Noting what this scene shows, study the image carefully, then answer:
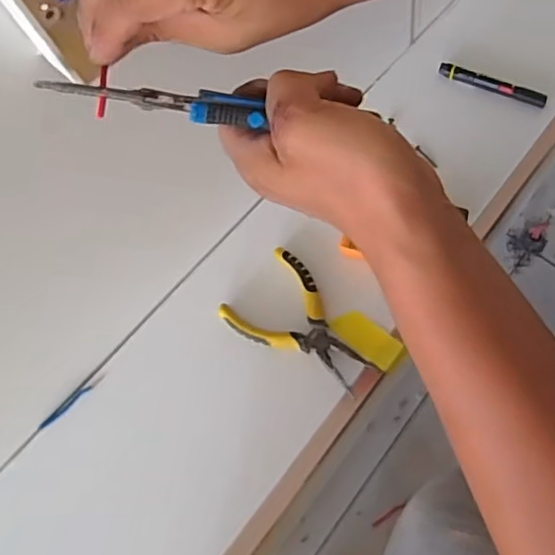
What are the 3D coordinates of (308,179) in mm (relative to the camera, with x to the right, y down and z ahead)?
(15, -47, 273)

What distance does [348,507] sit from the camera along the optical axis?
0.748m

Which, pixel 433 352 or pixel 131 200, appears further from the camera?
pixel 131 200

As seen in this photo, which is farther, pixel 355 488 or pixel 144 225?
pixel 355 488

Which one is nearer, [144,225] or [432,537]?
[432,537]

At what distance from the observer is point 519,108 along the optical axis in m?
0.636

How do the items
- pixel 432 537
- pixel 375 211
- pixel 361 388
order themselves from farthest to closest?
pixel 361 388 → pixel 432 537 → pixel 375 211

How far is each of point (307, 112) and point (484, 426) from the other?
0.517 ft

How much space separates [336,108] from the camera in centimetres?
26.4

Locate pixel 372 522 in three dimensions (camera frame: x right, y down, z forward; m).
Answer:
(0.117, 0.274, 0.737)

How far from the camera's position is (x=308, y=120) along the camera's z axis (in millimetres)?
259

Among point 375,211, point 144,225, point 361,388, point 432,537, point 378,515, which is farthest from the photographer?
point 378,515

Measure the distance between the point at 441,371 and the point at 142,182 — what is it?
0.460 meters

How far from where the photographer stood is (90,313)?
2.133 ft

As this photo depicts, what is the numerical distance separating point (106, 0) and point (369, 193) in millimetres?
146

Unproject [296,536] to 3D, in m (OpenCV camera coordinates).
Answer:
(0.031, 0.286, 0.751)

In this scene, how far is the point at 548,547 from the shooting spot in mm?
246

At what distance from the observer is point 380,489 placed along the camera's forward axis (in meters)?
0.747

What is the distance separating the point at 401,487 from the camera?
74.5cm

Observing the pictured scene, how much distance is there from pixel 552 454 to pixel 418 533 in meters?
0.147

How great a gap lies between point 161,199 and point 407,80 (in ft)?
1.022

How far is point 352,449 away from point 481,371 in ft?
1.772

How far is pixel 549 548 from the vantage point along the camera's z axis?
0.805ft
